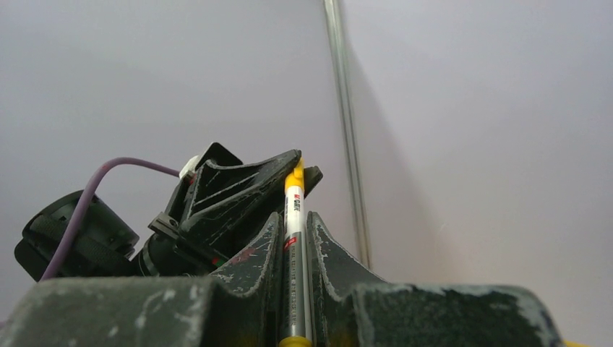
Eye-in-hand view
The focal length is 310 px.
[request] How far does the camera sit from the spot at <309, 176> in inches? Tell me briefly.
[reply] Estimated at 7.7in.
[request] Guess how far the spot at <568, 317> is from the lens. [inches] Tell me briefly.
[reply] Roughly 23.9in from the viewpoint.
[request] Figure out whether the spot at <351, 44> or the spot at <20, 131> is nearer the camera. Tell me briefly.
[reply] The spot at <20, 131> is closer.
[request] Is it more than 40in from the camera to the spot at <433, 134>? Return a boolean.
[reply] false
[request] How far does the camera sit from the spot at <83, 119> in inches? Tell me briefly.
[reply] The camera is 22.6in from the spot at <83, 119>.
